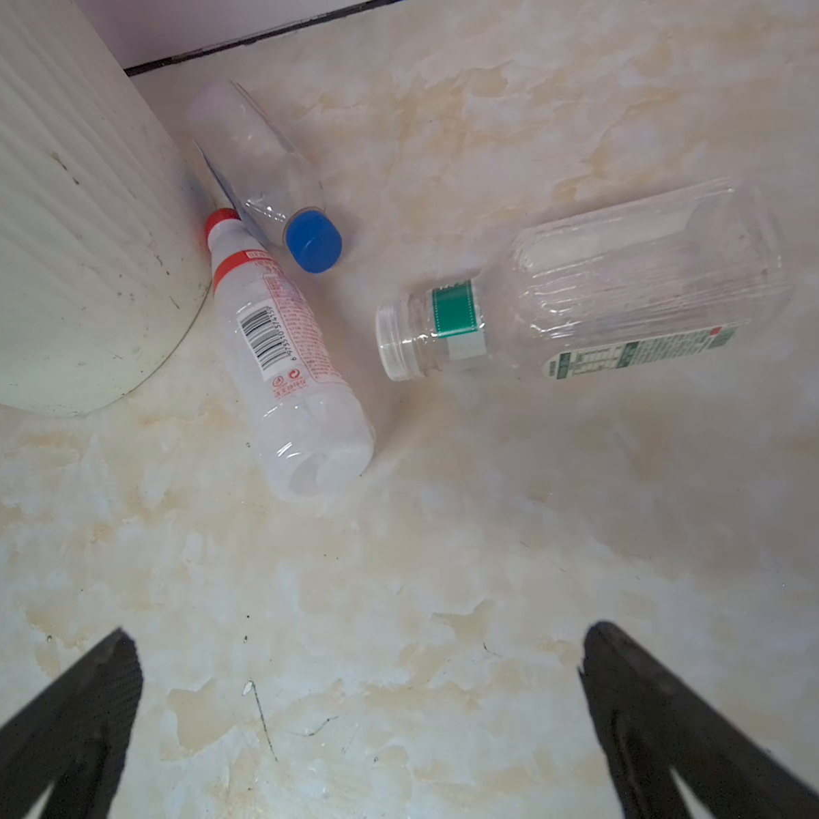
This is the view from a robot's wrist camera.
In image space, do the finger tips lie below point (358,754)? no
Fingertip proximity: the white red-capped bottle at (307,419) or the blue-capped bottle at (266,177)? the white red-capped bottle
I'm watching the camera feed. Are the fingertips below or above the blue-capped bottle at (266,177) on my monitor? below
